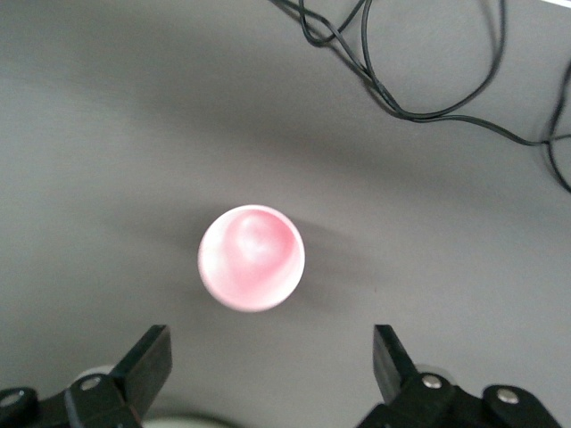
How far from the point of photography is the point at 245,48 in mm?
316

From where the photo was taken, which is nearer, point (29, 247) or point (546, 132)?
point (546, 132)

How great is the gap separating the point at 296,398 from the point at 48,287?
274mm

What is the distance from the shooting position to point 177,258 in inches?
13.29

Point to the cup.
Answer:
[251, 258]

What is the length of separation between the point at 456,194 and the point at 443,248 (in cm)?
5.2

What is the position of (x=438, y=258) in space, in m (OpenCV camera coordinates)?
(0.144, 0.041, 0.329)

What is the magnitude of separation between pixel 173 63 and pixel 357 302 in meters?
0.29

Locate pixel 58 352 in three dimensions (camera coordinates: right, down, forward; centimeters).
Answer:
(-23.6, 14.1, 35.1)

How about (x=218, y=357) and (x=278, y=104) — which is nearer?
(x=278, y=104)

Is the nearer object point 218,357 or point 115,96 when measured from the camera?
point 115,96

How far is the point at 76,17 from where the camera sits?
31.9 cm

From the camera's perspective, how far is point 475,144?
318 millimetres

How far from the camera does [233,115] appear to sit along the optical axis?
0.32 metres

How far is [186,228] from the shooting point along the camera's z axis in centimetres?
33.4

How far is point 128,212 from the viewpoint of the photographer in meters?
0.34

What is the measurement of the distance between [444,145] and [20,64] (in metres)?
0.41

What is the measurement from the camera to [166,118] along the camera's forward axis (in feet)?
1.06
